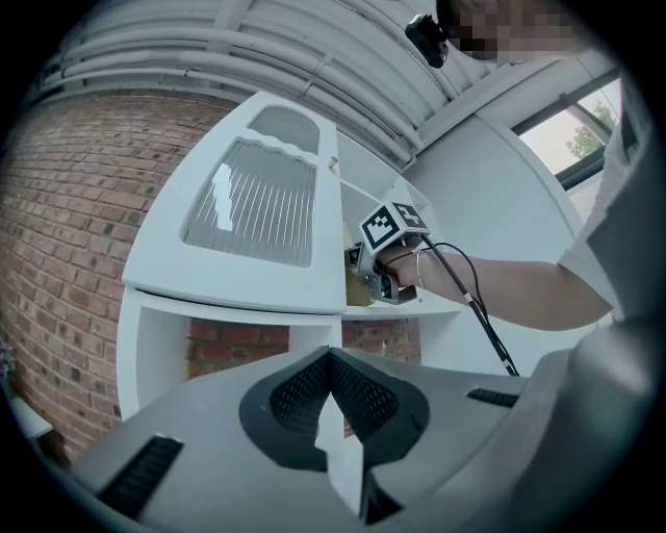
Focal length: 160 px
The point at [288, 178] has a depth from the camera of 10.8in.
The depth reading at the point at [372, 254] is 9.1in.
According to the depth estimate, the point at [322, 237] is 10.2in from the camera.
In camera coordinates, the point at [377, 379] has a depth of 2.5in.
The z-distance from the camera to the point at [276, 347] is 17.5in.
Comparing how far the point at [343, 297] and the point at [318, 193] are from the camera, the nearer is the point at [343, 297].
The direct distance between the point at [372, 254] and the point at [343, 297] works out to 3.1in.
